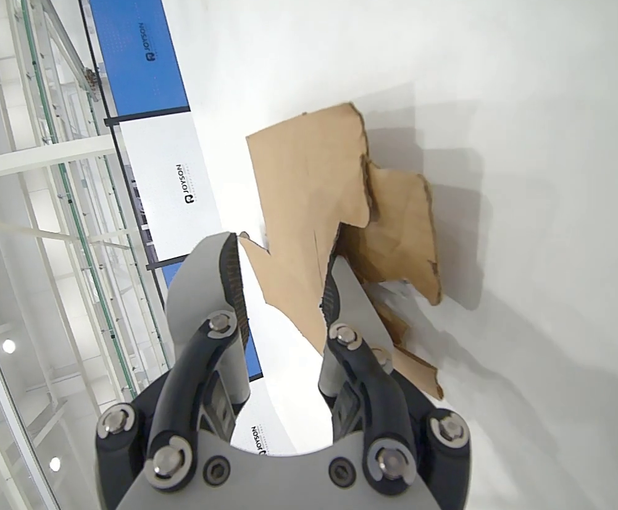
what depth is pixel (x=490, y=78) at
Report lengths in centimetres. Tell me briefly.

Looking through the camera, pixel (x=490, y=78) is about 6.9 centimetres away.

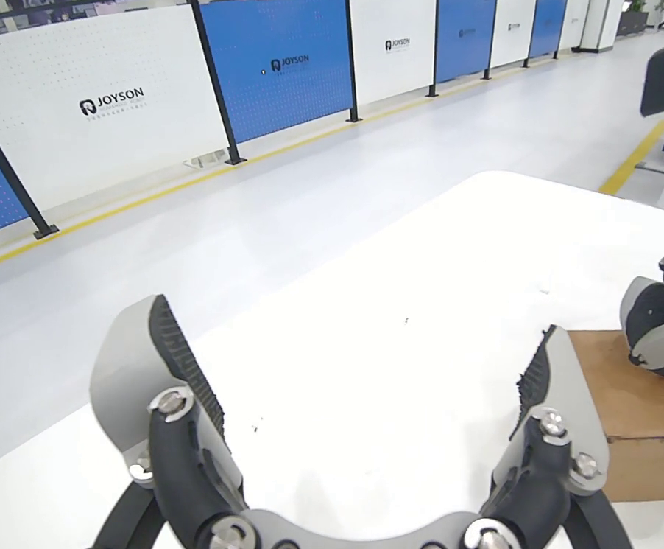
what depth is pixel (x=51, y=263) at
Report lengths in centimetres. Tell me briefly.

Looking through the camera, pixel (x=51, y=263) is about 199.0 centimetres away.

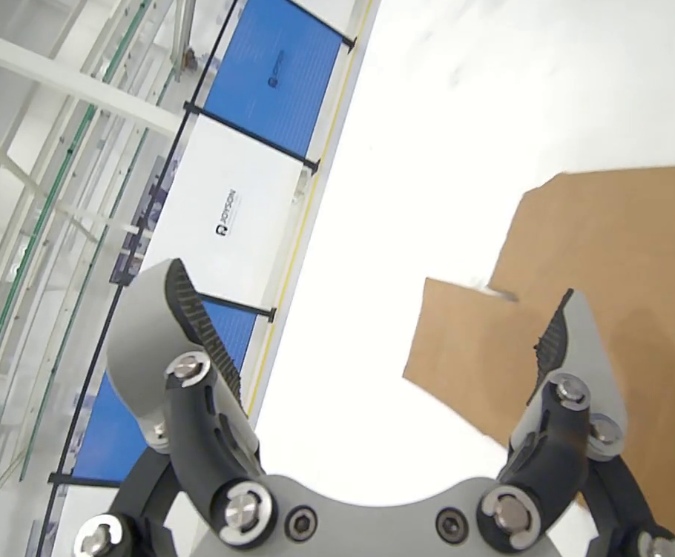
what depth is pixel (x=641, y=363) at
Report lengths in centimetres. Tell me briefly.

Looking through the camera, pixel (x=641, y=363) is about 13.9 centimetres away.

